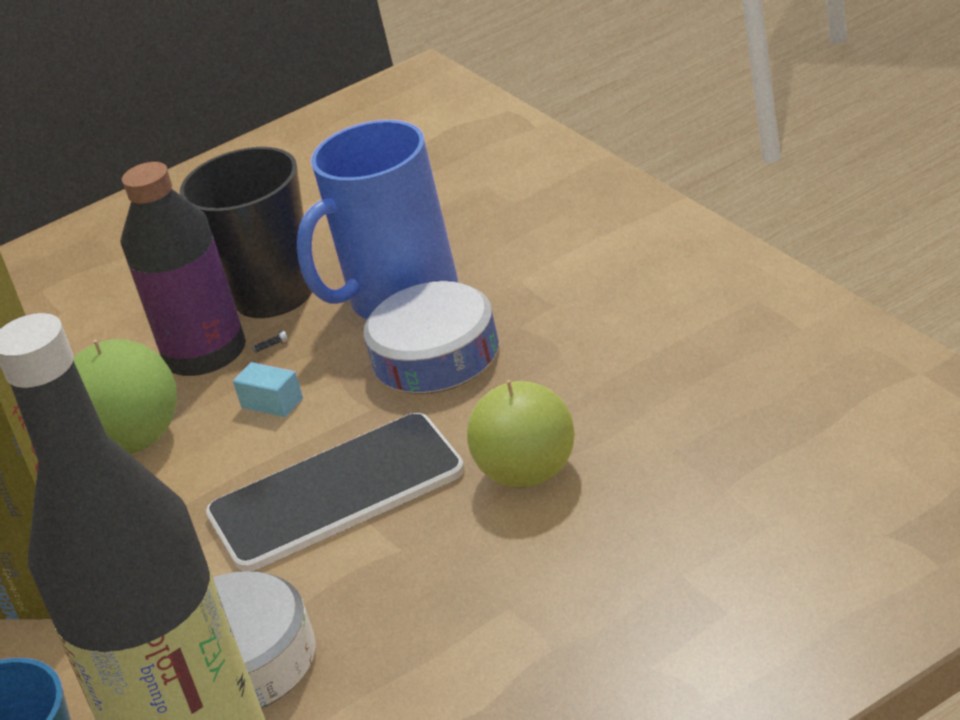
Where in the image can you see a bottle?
(178, 275)

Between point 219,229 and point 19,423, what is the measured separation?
289mm

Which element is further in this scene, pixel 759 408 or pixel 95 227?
pixel 95 227

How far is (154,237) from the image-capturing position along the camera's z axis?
1.266m

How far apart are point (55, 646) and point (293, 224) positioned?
352 mm

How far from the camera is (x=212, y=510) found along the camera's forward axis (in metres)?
1.186

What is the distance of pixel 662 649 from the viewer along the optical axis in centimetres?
102.8

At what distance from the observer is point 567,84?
10.864 feet

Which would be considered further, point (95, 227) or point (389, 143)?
point (95, 227)

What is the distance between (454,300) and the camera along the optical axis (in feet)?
4.177

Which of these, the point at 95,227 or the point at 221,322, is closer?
the point at 221,322

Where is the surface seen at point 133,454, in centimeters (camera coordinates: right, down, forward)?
(-22.5, 6.1, 126.4)

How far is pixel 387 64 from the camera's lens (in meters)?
1.782

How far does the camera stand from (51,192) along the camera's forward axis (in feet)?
5.440

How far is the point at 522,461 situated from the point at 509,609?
9.4 cm

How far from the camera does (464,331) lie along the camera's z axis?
124.2 cm

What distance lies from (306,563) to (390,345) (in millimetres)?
171

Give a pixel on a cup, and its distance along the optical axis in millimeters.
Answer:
(254, 226), 1312 millimeters

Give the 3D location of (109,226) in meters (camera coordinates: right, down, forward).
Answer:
(-0.289, -0.104, 1.518)
